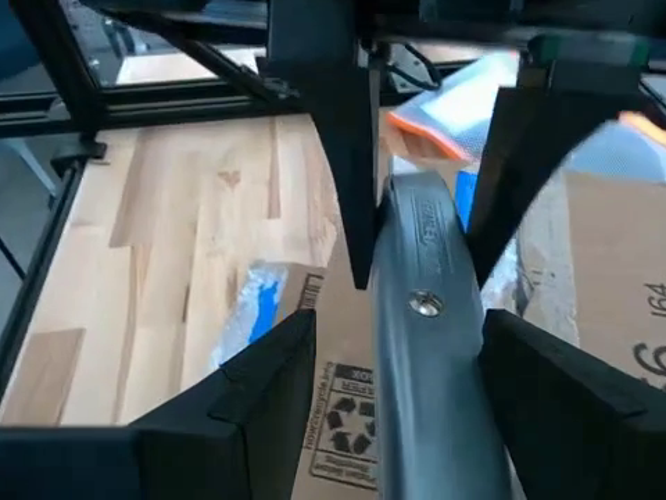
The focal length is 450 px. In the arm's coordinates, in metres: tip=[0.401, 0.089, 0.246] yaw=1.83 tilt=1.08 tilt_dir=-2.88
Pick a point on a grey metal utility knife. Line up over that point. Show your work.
Grey metal utility knife: at (430, 320)
Spot straight below the gripper: (401, 330)
Error right in the image ≈ 0.008 m
Error up in the image ≈ 0.003 m
Image right, in the arm's axes = (cos(yaw), sin(yaw)) = (cos(1.83), sin(1.83)) = (-0.256, 0.967)
Image up, in the arm's axes = (-sin(yaw), cos(yaw)) = (-0.967, -0.256)
Move = error right · image right + error up · image up = 0.008 · (-0.256, 0.967) + 0.003 · (-0.967, -0.256) = (-0.005, 0.007) m
Goal = tip + move = (0.401, 0.089) + (-0.005, 0.007) = (0.396, 0.096) m
Distance to move = √((-0.005)² + 0.007²) = 0.009 m
Lined up already (within 0.02 m)? 0.009 < 0.02, so yes
